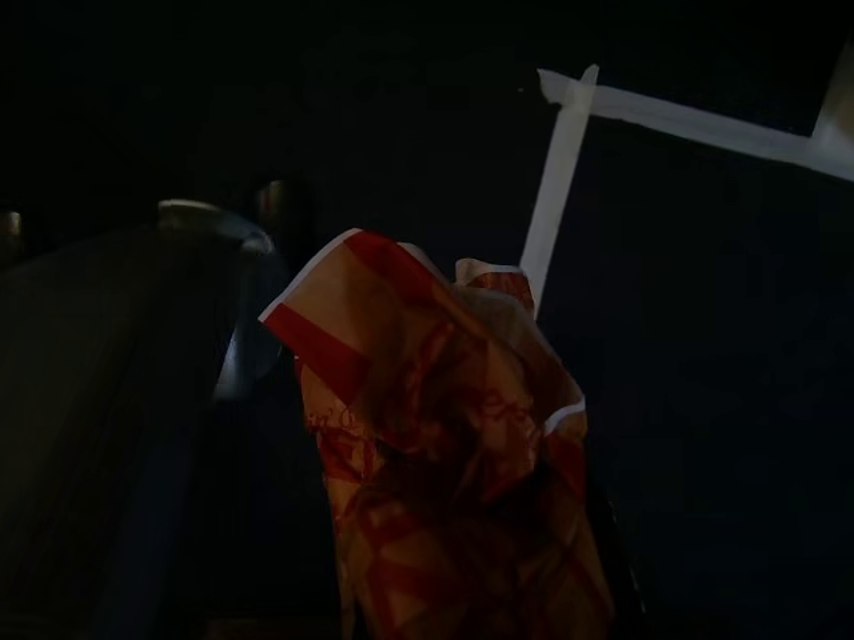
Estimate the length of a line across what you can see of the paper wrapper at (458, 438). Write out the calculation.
Real size ≈ 4.0 cm
Edges: (326, 473), (583, 406)
Size in the image = √((583 − 326)² + (473 − 406)²) = 266 px
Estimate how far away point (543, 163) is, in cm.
59.0
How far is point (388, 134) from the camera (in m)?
0.57
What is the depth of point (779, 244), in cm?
62.7
